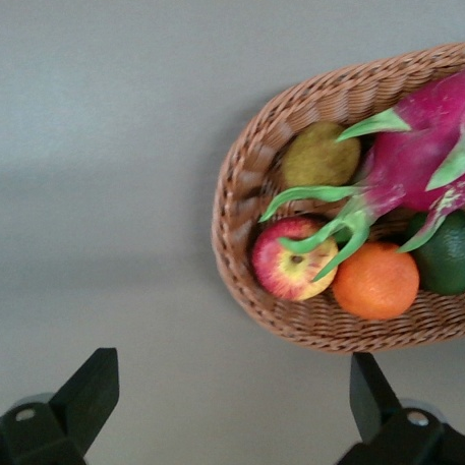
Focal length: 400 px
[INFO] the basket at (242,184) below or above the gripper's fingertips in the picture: above
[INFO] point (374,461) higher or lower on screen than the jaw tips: lower
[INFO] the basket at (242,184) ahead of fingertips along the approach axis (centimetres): 16.6
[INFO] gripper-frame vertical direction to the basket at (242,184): up
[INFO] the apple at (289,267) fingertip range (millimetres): 162
